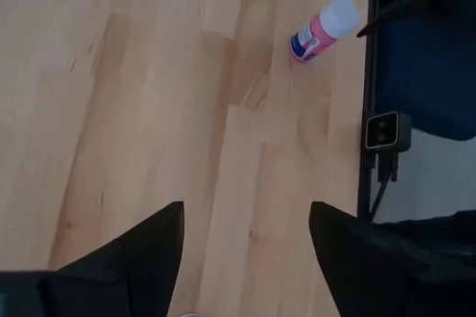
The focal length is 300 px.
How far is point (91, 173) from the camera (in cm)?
26.8
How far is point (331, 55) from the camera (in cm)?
39.8
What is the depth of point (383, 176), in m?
0.37
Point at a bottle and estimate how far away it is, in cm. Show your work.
Location: (335, 22)
Edge pixels: (313, 18), (335, 41)
Size in pixels = sqrt((335 - 313)**2 + (41 - 18)**2) = 32 px
Actual size ~ 3.5 cm
Depth = focal length * actual size / size in pixels = 300 * 3.5 / 32 = 32.8 cm
